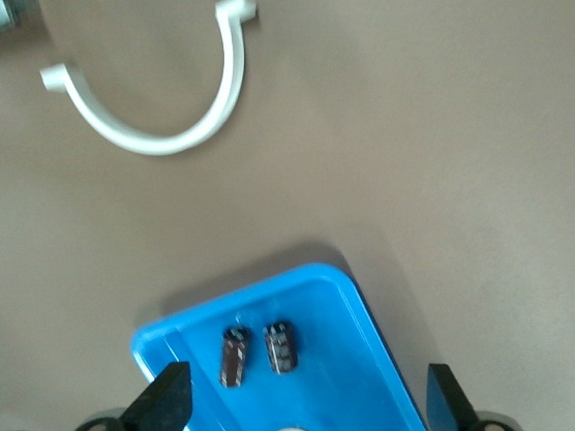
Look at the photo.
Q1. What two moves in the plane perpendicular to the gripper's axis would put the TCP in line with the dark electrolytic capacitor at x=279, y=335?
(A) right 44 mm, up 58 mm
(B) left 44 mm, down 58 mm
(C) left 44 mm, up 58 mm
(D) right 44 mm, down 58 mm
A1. (B)

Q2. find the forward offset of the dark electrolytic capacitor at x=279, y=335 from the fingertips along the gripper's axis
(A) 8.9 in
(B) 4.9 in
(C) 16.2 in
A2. (A)

